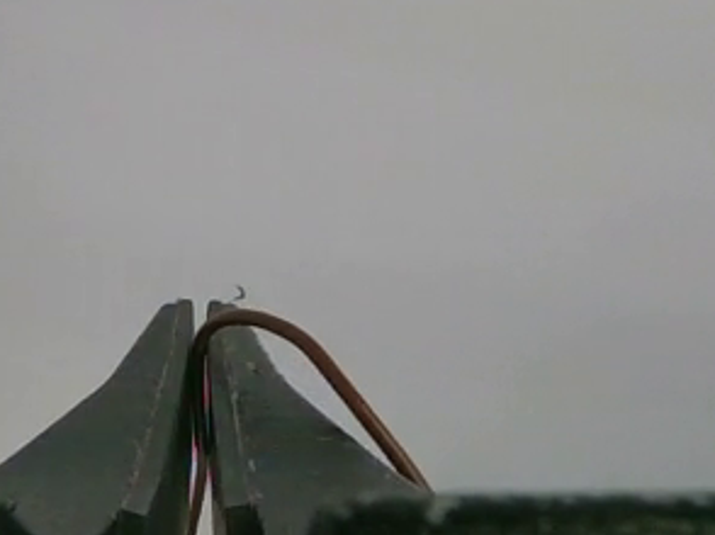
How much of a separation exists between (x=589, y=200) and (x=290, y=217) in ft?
0.456

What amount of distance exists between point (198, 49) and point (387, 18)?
0.077 metres

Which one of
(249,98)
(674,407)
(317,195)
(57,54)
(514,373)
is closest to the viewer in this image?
(57,54)

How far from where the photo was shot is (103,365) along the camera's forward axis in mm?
444

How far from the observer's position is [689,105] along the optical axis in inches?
17.37

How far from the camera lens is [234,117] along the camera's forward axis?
387 millimetres

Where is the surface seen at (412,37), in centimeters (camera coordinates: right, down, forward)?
(2.1, -9.3, 39.0)

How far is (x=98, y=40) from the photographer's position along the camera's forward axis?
0.355 m

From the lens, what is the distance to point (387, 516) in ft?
0.115

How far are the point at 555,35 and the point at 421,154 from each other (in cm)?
7.3

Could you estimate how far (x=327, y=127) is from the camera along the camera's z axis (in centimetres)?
40.0

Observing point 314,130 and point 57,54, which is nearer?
point 57,54

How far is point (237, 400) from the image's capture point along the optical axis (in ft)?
0.333

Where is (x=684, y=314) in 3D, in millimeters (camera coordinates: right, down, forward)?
(162, 23, 513)

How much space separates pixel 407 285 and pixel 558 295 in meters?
0.078

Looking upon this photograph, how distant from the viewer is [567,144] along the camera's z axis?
43.5 centimetres

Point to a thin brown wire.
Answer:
(329, 363)

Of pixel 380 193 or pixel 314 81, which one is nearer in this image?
pixel 314 81
